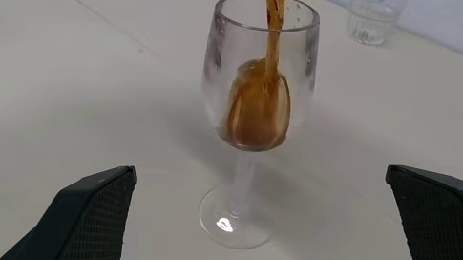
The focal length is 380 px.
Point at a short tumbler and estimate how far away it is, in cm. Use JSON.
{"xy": [377, 8], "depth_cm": 55.4}
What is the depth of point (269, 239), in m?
0.310
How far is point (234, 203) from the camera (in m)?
0.322
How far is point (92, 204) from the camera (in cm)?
7.4
